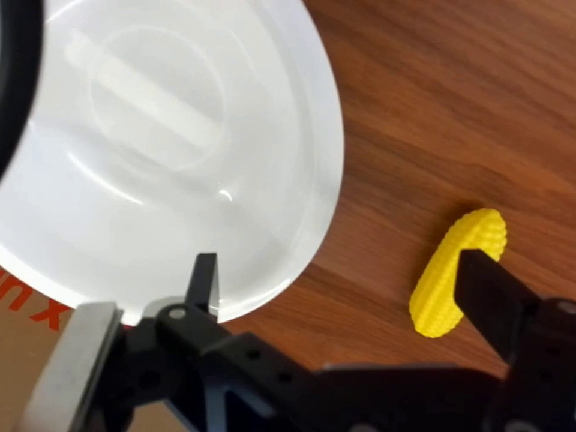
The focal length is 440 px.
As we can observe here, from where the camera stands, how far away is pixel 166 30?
0.715ft

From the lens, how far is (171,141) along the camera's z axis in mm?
247

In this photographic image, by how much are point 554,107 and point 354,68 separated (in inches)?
3.76

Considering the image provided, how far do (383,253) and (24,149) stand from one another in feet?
0.71

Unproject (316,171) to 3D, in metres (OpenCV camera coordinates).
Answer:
(0.012, -0.019, 0.191)

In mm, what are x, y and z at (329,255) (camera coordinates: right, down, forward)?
(26, 25, 281)

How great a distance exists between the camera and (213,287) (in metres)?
0.13

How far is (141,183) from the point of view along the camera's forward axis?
254mm

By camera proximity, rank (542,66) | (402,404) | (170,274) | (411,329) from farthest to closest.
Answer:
(411,329) → (170,274) → (542,66) → (402,404)

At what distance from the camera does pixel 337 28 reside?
0.698 ft

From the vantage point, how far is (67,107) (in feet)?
0.79

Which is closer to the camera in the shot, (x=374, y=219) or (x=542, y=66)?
(x=542, y=66)

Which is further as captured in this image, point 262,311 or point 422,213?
point 262,311

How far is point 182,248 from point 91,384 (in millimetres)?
163

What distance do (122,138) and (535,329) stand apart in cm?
22.0

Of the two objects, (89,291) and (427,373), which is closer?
(427,373)

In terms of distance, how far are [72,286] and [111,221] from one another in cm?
4.2

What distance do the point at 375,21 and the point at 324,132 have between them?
2.87 inches

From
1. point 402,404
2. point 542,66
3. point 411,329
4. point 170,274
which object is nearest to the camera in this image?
point 402,404

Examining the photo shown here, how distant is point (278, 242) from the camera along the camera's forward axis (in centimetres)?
22.3

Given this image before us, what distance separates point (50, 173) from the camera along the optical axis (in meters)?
0.24

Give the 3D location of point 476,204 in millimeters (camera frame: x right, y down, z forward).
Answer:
(102, -6, 247)

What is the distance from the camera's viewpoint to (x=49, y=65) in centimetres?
22.9
